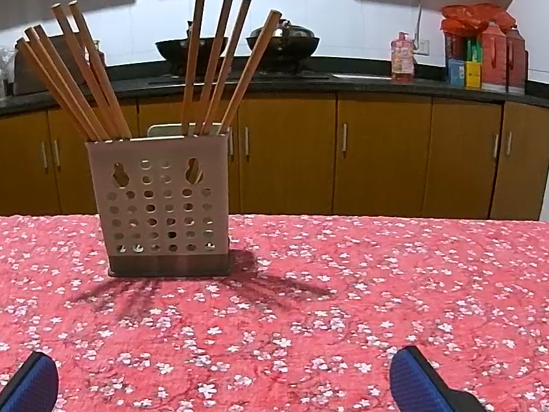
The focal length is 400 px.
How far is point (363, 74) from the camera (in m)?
1.88
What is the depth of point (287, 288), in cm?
38.5
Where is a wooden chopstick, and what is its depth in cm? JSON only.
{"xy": [209, 116], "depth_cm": 33.7}
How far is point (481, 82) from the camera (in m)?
1.60
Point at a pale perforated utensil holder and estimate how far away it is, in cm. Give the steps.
Position in the image: (162, 193)
Edge pixels: (97, 207), (227, 205)
Size in pixels = √((227 − 97)² + (207 − 205)²) = 130 px
Real size ≈ 12.9 cm
Distance from the camera = focal length × real size / size in pixels = 400 × 12.9 / 130 = 39.7 cm
